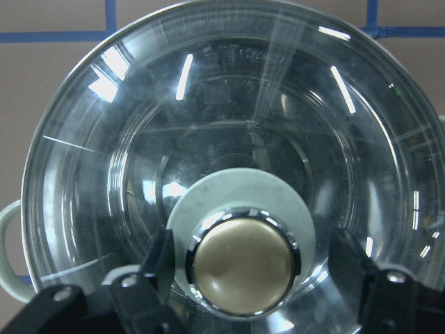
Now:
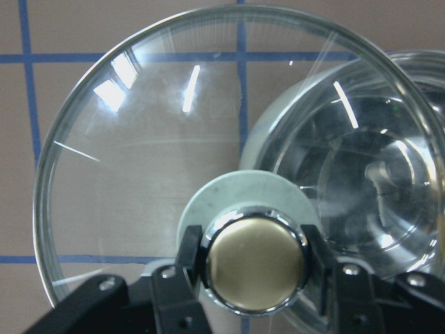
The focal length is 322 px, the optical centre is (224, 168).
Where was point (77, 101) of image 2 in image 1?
moved
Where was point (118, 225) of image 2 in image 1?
out of view
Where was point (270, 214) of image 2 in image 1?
moved
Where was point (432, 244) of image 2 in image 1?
hidden
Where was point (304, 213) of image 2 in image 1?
moved
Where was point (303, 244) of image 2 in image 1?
moved
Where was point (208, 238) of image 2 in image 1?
moved
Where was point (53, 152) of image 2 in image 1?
moved
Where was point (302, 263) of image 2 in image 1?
moved
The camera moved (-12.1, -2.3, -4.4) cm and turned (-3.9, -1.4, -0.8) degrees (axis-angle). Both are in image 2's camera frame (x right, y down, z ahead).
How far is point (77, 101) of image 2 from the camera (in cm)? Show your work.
Match in image 1: it moved, so can't triangulate
Depth ≈ 18.6 cm
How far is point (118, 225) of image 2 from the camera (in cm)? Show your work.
Match in image 1: out of view, so can't triangulate
Depth ≈ 37.1 cm
